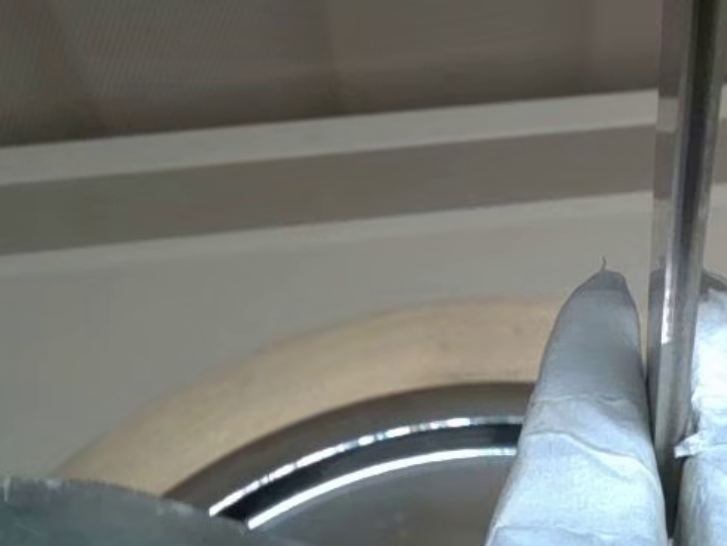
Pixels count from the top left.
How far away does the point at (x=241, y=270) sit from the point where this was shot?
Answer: About 31.3 centimeters.
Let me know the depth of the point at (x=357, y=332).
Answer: About 28.0 centimeters.
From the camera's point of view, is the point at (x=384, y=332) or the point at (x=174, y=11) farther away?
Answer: The point at (x=174, y=11).
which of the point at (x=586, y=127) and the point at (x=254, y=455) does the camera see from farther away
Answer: The point at (x=586, y=127).
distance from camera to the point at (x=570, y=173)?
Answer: About 31.0 centimeters.
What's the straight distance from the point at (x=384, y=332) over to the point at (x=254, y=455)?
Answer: About 5.0 centimeters.
